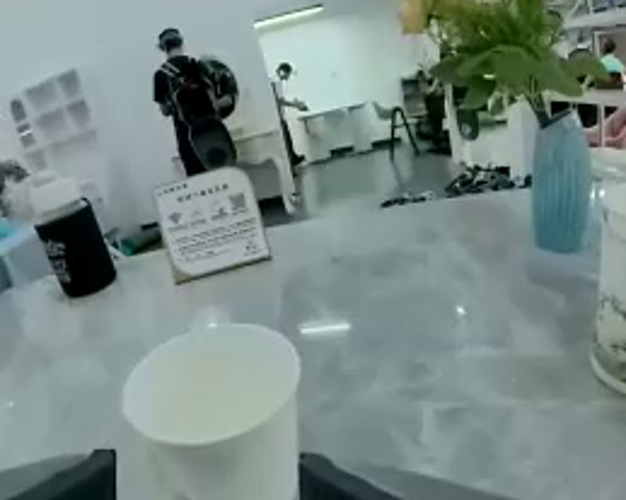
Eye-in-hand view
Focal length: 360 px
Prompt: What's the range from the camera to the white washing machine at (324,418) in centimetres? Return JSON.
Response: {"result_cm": null}

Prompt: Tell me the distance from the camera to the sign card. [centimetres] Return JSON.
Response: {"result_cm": 41.5}

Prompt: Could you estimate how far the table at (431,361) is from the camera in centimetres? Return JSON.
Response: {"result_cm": 23.5}

